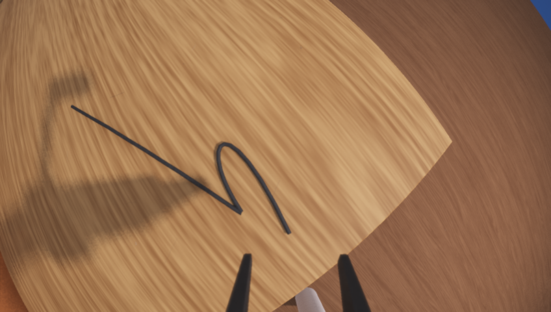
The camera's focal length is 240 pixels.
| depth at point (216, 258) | 19 centimeters. |
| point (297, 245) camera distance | 20 centimeters. |
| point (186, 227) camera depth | 20 centimeters. |
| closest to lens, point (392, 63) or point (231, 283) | Point (231, 283). |
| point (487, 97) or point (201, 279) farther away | Point (487, 97). |
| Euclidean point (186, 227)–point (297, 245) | 10 centimeters. |
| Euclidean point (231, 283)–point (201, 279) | 3 centimeters. |
